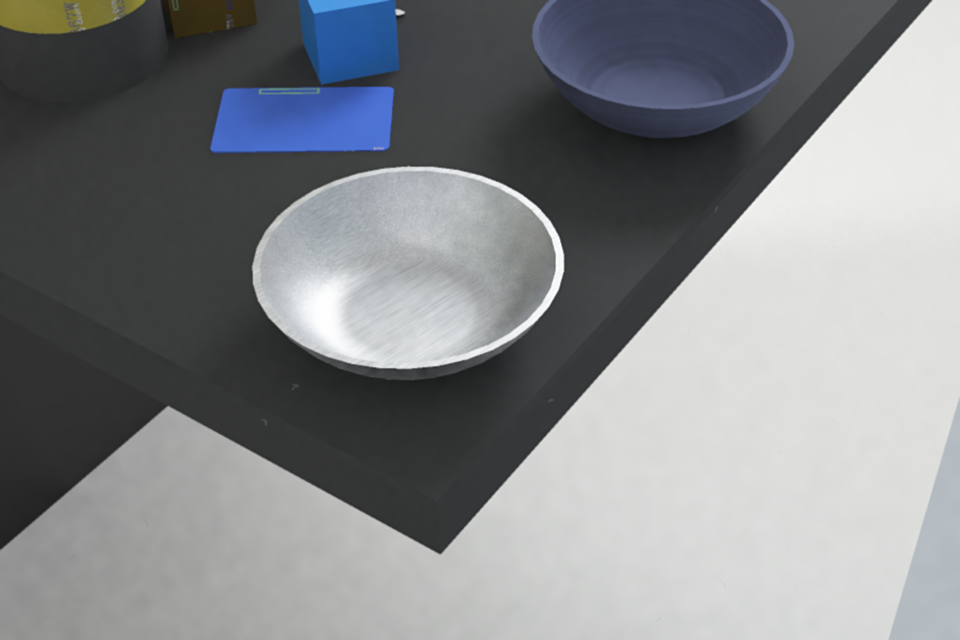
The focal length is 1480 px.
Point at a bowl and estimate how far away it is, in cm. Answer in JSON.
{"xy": [663, 60], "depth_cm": 75.8}
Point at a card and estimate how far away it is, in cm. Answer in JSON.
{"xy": [304, 120], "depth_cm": 72.9}
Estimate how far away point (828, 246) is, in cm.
206.6
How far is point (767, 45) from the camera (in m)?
0.726
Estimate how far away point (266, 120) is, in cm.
72.9
